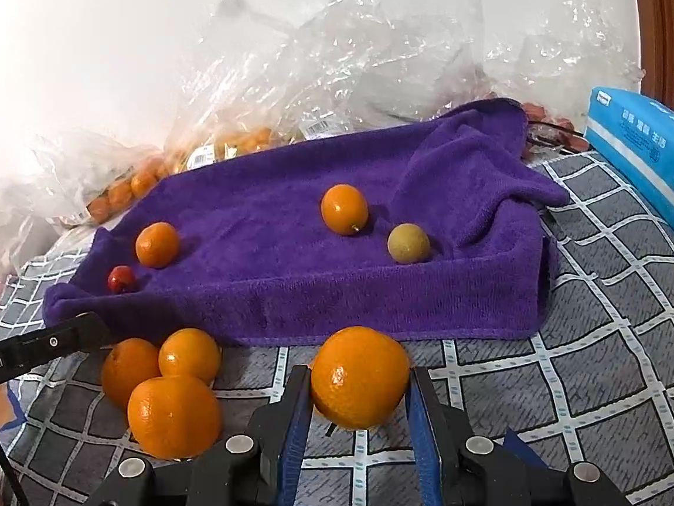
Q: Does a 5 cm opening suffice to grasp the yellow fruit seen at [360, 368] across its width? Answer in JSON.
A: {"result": true}
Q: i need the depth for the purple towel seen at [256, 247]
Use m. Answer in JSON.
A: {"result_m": 0.258}
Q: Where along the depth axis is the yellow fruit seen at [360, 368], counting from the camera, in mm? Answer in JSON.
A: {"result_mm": 105}
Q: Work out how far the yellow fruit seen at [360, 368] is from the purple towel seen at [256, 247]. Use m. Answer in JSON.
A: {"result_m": 0.178}
